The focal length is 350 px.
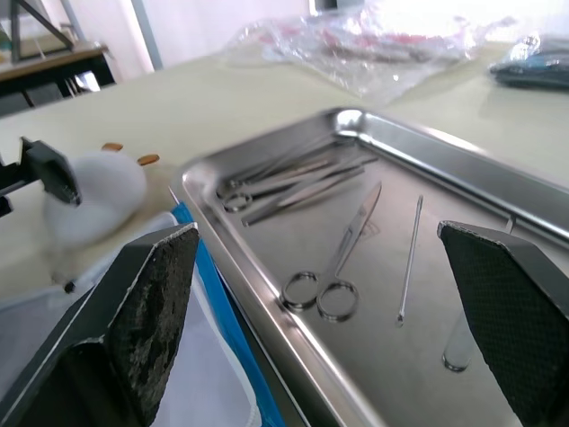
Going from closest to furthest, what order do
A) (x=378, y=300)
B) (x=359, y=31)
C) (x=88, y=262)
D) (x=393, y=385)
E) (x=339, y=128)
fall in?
1. (x=393, y=385)
2. (x=378, y=300)
3. (x=88, y=262)
4. (x=339, y=128)
5. (x=359, y=31)

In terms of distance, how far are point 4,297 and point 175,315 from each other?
0.233 metres

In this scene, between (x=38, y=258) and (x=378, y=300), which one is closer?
(x=378, y=300)

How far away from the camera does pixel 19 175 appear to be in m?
0.241

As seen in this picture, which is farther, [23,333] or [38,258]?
[38,258]

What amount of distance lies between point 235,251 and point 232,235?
0.062 feet

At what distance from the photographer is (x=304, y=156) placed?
0.346 meters

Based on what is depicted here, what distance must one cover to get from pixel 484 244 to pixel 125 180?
282mm

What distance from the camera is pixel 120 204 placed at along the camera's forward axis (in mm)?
283

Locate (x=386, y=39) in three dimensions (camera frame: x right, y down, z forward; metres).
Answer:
(0.157, -0.268, 0.532)

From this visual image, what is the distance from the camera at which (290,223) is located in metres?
0.270

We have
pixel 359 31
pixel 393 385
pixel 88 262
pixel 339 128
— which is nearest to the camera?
pixel 393 385

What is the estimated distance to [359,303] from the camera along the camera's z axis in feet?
0.652

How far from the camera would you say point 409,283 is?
0.205m

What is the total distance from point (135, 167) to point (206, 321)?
0.578 feet

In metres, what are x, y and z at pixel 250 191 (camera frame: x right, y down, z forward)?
(-0.030, -0.020, 0.310)

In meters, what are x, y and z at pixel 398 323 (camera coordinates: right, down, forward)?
(0.060, 0.058, 0.184)

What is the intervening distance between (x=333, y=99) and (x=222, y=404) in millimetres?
390

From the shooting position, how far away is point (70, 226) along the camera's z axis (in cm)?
27.3

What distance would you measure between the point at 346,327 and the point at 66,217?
22.8cm

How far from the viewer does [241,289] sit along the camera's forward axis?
0.184 meters

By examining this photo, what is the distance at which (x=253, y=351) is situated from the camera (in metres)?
0.167

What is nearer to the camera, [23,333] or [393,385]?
[393,385]
